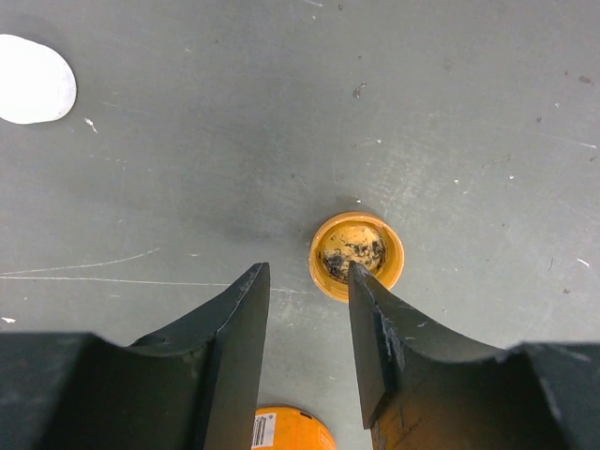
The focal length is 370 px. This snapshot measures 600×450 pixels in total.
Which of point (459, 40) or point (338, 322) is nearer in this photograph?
point (459, 40)

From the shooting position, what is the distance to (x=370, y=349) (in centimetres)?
9.7

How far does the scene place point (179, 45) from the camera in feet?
0.471

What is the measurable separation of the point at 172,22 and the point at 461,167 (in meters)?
0.132

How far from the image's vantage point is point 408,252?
170mm

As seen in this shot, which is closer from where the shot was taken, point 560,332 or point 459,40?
point 459,40

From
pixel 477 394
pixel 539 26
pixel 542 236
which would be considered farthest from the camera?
pixel 542 236

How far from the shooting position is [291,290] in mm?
176

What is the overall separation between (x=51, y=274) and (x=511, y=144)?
0.219m

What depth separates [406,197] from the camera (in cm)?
16.1

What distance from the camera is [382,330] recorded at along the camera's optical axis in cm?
9.0

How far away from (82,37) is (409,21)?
128 mm

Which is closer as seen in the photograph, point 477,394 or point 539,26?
point 477,394

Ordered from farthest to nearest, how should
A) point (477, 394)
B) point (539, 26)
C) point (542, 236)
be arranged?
point (542, 236)
point (539, 26)
point (477, 394)

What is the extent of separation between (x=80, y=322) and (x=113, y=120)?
0.104 meters

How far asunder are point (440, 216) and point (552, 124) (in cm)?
5.8

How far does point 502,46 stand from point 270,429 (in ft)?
0.655

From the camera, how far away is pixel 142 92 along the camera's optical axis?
0.490ft

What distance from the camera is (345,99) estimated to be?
14.9cm

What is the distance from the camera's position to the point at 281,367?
0.191 m

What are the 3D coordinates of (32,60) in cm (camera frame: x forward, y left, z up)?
(13.7, 10.3, 6.3)

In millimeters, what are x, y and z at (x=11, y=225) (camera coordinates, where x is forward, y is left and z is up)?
(168, 136, 0)

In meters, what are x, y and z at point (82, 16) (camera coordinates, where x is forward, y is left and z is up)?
(0.141, 0.086, 0.081)
